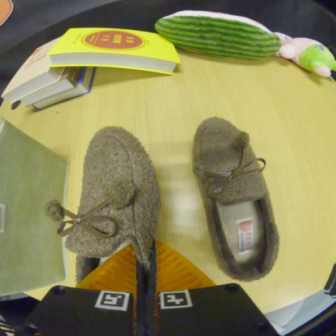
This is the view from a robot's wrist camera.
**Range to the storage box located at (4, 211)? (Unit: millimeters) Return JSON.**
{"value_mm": 147}

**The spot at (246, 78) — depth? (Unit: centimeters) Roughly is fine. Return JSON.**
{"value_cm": 34}

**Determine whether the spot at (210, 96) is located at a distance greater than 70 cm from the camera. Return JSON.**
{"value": false}

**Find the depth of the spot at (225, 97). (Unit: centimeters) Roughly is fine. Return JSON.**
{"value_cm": 32}

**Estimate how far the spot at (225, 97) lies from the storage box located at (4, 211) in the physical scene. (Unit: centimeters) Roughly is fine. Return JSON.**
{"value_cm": 41}

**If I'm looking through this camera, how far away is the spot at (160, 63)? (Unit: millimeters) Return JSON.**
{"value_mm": 322}

